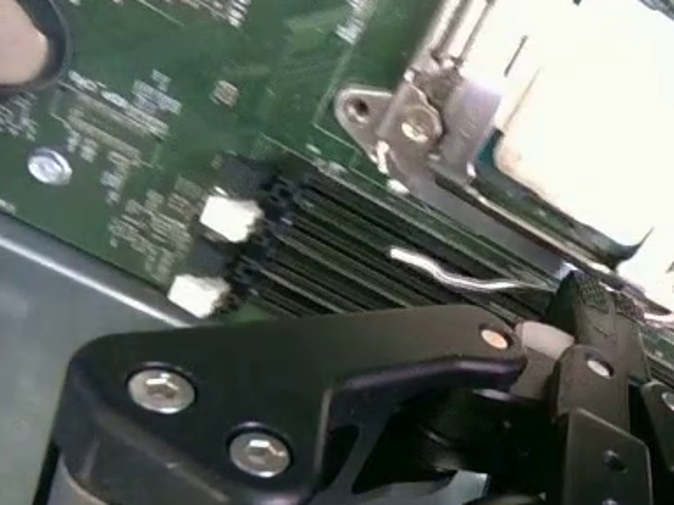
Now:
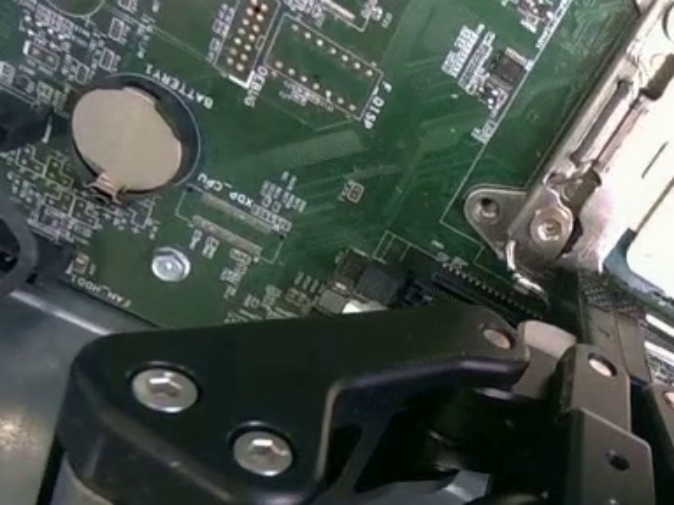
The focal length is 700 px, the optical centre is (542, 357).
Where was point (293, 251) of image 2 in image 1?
[171, 154]
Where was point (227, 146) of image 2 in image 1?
[96, 43]
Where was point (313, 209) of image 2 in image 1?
[187, 111]
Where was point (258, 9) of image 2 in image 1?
out of view
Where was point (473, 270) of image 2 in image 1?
[350, 176]
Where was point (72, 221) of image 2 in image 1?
out of view
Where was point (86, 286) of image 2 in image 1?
out of view
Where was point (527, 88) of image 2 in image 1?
out of view
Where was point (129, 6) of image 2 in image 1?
out of view
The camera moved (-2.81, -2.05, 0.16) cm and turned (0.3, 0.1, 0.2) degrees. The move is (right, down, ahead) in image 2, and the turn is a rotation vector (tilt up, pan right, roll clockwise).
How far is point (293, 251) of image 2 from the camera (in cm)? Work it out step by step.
In image 1: (171, 154)
Lens distortion: small
Without the rotation = (171, 154) rotated by (-0.3, -0.1, -0.2) degrees = (169, 159)
Shift in x = 169 - 293 = -124 px
Pixels from centre = 169 - 542 = -373 px
Depth = (focal length * move right - pixels from centre * move ahead) / shift = (700 * (-2.81) - (-373) * 0.16) / (-124) = (-1967 - (-59.68)) / (-124) = -1907.32 / (-124) = 15.4 cm
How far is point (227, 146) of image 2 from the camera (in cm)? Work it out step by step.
In image 1: (96, 43)
Lens distortion: too large to triangulate
Depth by eye ~ 13.8 cm
